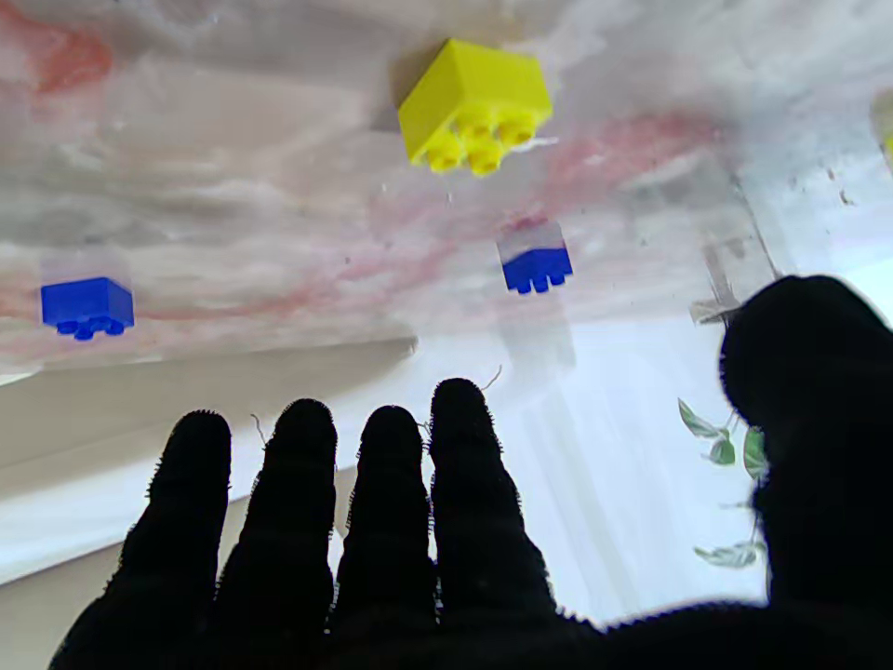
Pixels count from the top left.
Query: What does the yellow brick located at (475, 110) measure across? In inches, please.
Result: 1.4 inches
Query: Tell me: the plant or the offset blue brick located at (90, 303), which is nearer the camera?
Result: The offset blue brick
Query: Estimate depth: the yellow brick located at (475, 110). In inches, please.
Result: 5.6 inches
